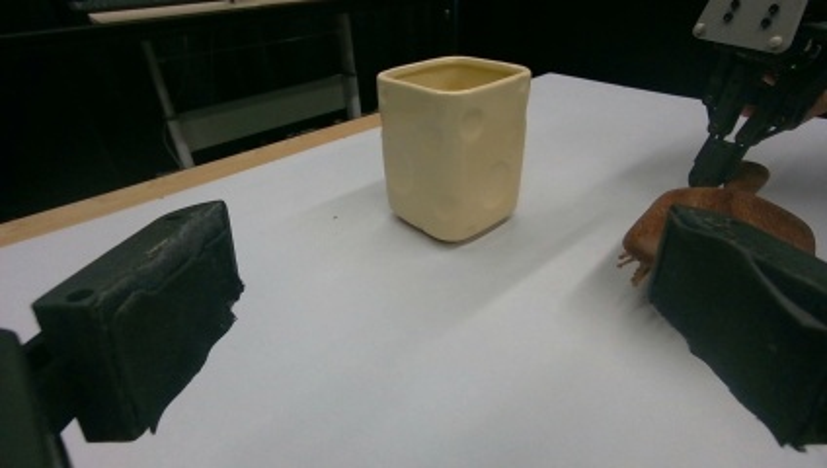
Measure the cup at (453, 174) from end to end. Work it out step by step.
Real span ≈ 13.8 cm
Edge pixels: (453, 57), (453, 240)
Span in the image = 240 - 57 = 183 px
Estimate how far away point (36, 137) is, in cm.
132.2
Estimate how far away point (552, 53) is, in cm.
114.4
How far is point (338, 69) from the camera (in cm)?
197.0
